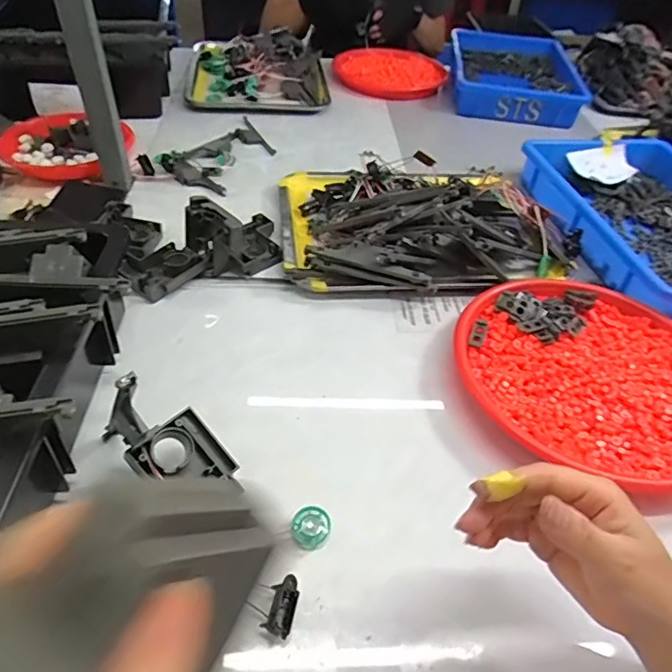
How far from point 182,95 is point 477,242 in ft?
2.185

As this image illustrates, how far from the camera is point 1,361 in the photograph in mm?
375

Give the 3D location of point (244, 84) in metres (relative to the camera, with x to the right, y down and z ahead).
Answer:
(-0.171, -0.467, 0.957)

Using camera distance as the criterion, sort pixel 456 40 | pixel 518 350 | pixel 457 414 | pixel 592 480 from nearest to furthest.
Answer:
1. pixel 592 480
2. pixel 457 414
3. pixel 518 350
4. pixel 456 40

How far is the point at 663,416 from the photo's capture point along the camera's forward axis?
474mm

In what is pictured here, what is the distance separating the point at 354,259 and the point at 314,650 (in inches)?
14.65

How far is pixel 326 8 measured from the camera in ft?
4.445

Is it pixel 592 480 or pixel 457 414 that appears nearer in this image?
pixel 592 480

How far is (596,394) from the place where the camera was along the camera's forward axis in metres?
0.489

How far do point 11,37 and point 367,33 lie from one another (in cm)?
78.5

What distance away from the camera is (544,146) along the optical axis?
76.9cm

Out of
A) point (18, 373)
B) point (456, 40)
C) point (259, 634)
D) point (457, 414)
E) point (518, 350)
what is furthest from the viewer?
point (456, 40)

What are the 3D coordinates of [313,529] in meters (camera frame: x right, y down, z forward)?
(-0.017, 0.142, 0.378)

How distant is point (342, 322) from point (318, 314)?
0.094 feet

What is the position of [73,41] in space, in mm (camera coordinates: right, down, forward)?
(-293, -328, 576)

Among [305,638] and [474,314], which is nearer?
[305,638]

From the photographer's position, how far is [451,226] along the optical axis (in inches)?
22.60

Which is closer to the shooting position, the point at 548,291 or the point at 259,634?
the point at 259,634

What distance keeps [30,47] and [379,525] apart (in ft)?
2.888

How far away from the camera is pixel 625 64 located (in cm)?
107.7

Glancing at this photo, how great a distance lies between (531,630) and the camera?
0.343m

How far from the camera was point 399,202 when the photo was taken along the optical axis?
0.624m

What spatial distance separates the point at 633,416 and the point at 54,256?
1.724ft
